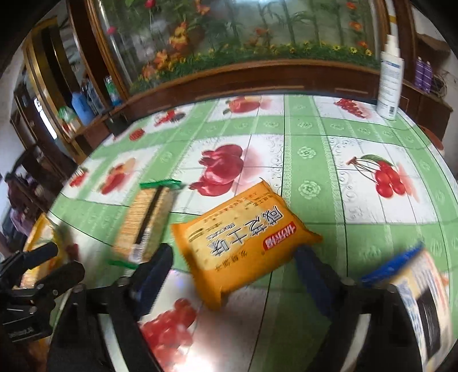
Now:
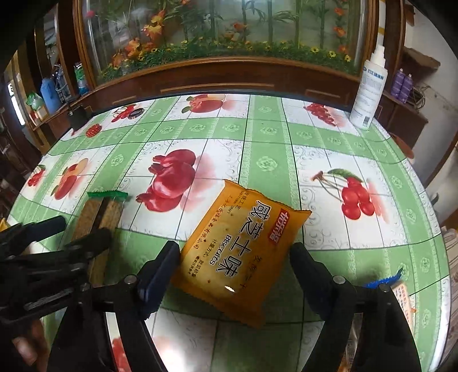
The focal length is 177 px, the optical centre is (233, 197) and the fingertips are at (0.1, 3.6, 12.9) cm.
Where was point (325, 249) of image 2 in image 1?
[364, 223]
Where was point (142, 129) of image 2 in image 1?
[188, 130]
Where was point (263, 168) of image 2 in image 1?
[304, 156]
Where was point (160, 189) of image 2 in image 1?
[212, 177]
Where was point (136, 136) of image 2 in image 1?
[182, 135]
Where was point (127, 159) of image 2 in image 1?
[176, 155]
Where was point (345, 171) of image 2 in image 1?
[376, 156]
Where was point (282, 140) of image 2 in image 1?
[318, 132]
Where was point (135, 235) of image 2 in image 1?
[189, 216]
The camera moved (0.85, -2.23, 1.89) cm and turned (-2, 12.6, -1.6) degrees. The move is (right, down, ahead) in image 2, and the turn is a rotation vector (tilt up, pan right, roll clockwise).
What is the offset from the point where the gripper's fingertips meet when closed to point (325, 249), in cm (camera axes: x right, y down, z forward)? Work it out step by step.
Same point in image 1: (364, 223)
Lens distortion: large, but it has little effect on this depth
Corrected for the turn = (364, 223) rotated by (2, -12.6, 1.6) degrees = (310, 217)
Parallax in y = 217 − 249 = -32 px
Pixels from centre = 217 − 197 = 20 px
Depth = (focal length × move down − pixels from centre × move ahead) ÷ parallax = (177 × (-2.23) − 20 × 1.89) ÷ (-32) = (-394.71 − 37.8) ÷ (-32) = -432.51 ÷ (-32) = 13.5 cm
Right of the camera ≈ 8.0 cm
Down from the camera ≈ 4.6 cm
Offset = (right, down, depth) − fingertips = (8.0, 4.6, 13.5) − (0.1, 3.6, 12.9) = (7.9, 1.0, 0.6) cm
Is that point where the fingertips would close? no
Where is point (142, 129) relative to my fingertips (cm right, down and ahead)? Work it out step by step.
Same point in image 1: (188, 130)
Lens distortion: too large to triangulate
Estimated depth ≈ 24.5 cm
Right of the camera ≈ -14.8 cm
Down from the camera ≈ -11.0 cm
Offset = (right, down, depth) − fingertips = (-14.8, -11.0, 24.5) − (0.1, 3.6, 12.9) = (-14.9, -14.6, 11.6) cm
Is that point where the fingertips would close? no
